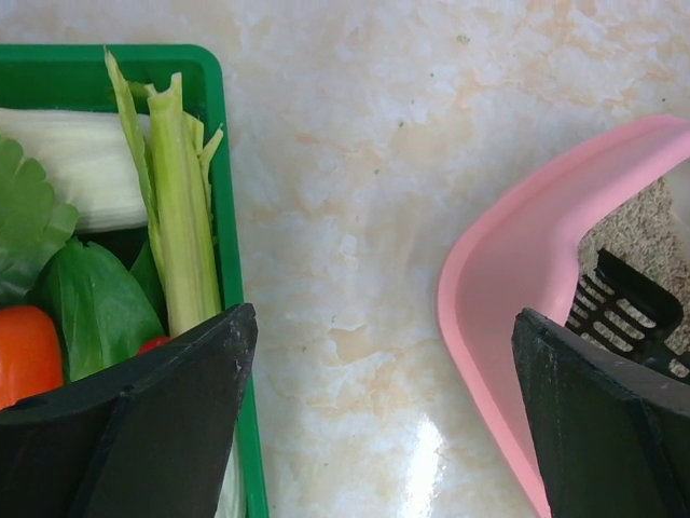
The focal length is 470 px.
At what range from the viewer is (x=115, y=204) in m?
0.29

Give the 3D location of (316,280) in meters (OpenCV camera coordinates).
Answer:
(-0.022, 0.017, 0.371)

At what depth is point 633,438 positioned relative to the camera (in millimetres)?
74

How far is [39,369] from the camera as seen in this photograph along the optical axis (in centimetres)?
25.0

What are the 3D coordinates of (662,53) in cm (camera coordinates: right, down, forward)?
(32.5, -21.1, 44.9)

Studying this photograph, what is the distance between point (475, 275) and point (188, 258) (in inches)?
6.86

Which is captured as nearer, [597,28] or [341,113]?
[341,113]

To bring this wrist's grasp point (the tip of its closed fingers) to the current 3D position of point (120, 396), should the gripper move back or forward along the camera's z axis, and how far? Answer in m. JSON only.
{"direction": "back", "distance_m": 0.068}

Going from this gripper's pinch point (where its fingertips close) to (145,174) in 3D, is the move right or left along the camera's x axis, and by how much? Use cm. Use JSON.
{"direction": "left", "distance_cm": 12.1}

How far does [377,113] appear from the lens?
0.39 meters

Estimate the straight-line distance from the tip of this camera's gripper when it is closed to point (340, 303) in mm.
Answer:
225

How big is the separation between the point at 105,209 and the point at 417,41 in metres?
0.29

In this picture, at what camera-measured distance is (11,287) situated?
0.25 meters

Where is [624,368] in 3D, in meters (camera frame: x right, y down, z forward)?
(0.057, 0.022, 0.091)

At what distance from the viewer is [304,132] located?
38.2cm

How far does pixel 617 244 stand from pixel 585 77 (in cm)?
16.6

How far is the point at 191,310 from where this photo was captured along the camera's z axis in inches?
11.19

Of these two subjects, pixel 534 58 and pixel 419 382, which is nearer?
pixel 419 382

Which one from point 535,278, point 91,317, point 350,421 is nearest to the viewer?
point 535,278

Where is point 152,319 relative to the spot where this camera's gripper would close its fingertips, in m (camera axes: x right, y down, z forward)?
(-0.121, 0.016, 0.127)

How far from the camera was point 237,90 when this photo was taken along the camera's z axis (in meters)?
0.38

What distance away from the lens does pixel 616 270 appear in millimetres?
378

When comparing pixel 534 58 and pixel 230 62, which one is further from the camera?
pixel 534 58

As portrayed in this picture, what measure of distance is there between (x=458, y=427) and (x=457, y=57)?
12.66 inches

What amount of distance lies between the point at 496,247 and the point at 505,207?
39mm

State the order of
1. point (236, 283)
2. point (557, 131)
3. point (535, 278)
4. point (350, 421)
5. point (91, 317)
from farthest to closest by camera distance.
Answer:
point (557, 131) > point (350, 421) > point (236, 283) > point (91, 317) > point (535, 278)

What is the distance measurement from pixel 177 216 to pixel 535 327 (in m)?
0.22
